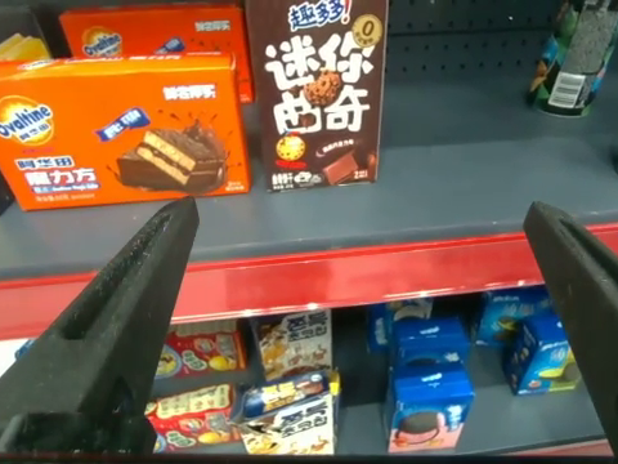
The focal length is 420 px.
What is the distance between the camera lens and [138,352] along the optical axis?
0.293 ft

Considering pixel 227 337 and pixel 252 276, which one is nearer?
pixel 252 276

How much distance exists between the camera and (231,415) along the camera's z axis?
18.26 inches

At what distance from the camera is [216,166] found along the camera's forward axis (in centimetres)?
32.2

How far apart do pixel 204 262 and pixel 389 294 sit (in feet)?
0.43

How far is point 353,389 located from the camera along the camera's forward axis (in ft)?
2.10

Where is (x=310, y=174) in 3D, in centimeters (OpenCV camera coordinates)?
(0.2, -4.5, 33.7)

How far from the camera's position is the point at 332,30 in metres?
0.27

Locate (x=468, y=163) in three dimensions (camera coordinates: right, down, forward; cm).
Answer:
(14.2, -6.2, 37.6)

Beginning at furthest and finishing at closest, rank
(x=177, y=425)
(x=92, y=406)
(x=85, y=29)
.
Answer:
(x=177, y=425) → (x=85, y=29) → (x=92, y=406)

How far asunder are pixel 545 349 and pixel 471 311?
0.494 feet

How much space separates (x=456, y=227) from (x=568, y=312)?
0.21 metres

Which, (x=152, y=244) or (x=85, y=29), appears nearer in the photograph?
(x=152, y=244)

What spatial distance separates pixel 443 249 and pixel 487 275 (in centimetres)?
4.2

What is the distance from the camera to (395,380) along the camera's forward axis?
20.57 inches

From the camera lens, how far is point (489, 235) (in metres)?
0.31

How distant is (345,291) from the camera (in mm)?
302

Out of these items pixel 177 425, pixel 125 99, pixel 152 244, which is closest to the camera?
pixel 152 244

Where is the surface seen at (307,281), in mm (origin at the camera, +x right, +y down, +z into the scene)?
(-1, 34, 296)

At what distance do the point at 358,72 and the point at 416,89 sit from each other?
24.0 cm

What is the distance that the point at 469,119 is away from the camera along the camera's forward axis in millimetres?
445

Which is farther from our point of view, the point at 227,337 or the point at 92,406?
the point at 227,337
